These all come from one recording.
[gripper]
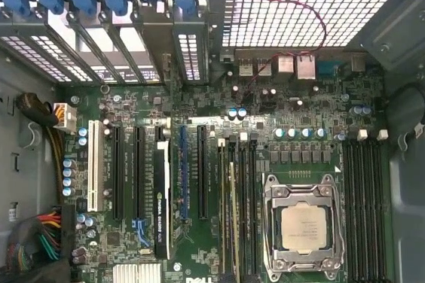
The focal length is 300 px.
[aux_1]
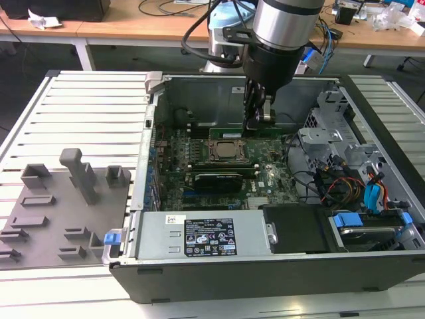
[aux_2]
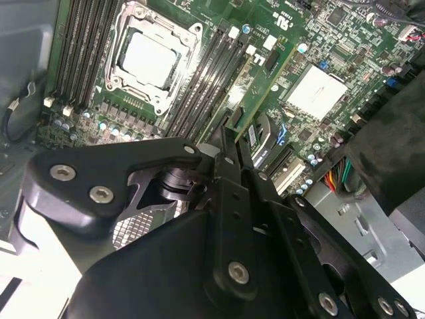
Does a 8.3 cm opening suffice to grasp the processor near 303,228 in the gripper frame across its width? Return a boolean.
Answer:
True
